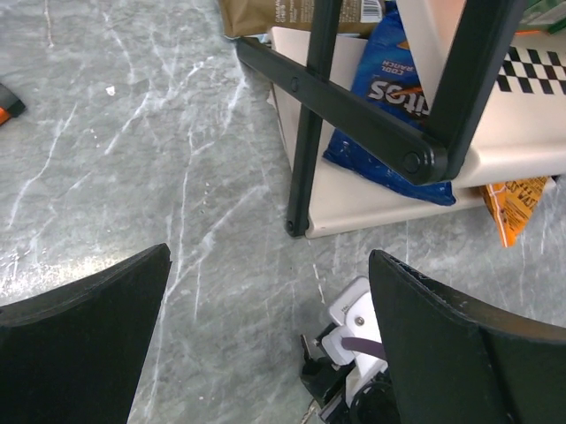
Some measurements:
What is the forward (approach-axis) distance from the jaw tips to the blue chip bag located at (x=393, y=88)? 29.6 cm
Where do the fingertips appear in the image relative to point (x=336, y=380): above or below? above
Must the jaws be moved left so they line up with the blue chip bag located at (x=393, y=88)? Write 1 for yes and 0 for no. 0
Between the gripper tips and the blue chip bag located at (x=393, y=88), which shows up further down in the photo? the gripper tips
